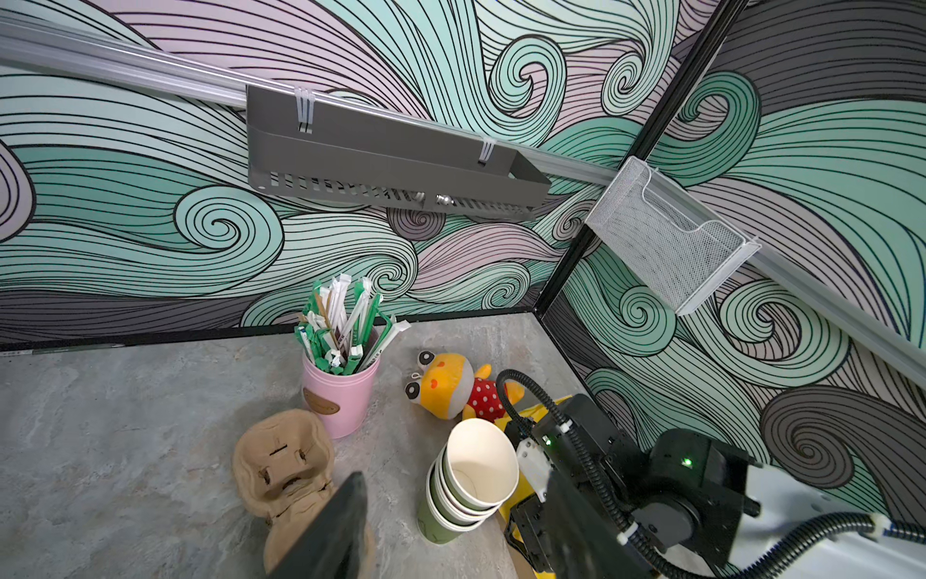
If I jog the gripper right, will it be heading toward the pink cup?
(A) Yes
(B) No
B
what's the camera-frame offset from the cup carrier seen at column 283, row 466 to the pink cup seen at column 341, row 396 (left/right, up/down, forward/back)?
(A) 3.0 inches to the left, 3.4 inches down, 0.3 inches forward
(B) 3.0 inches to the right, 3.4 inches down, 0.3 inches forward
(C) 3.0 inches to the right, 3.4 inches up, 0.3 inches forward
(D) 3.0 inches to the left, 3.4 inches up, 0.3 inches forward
C
